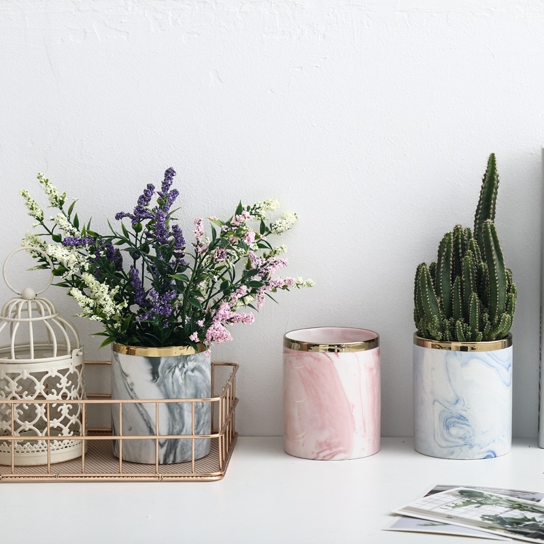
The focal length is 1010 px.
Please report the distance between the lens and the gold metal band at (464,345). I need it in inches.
Around 40.5 inches.
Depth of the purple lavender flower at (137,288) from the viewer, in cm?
About 102.2 centimeters.
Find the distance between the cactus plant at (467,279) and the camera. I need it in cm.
Its depth is about 103.6 centimeters.
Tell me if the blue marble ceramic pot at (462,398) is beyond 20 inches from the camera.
Yes.
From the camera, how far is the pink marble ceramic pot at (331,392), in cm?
103.3 centimeters from the camera.
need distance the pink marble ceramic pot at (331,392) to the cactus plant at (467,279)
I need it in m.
Looks like 0.181 meters.
